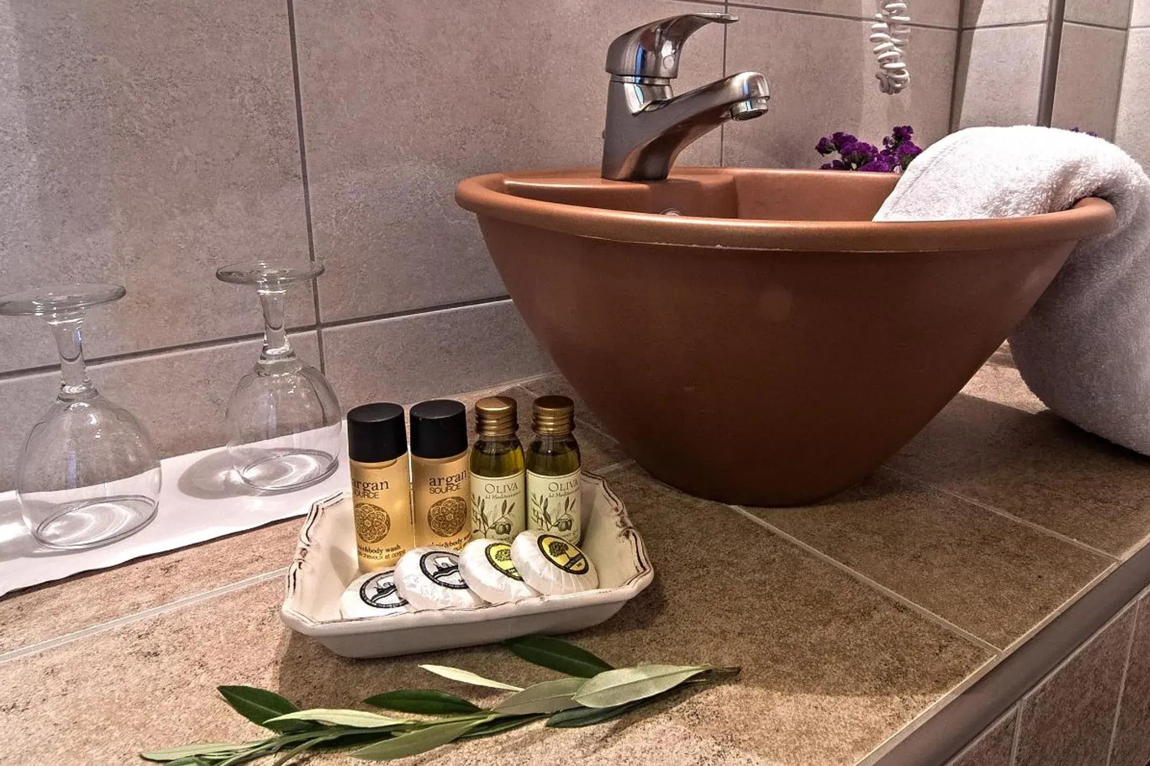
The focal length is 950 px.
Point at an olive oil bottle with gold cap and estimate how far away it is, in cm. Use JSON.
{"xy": [554, 471], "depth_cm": 44.6}
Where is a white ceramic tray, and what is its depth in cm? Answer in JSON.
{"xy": [455, 625], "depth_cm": 38.8}
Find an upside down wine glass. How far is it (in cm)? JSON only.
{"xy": [81, 439], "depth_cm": 47.4}
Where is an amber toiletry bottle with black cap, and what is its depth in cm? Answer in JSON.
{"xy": [379, 485], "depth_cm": 43.5}
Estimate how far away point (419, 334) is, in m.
0.659
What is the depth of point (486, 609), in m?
0.382
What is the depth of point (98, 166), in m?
0.529
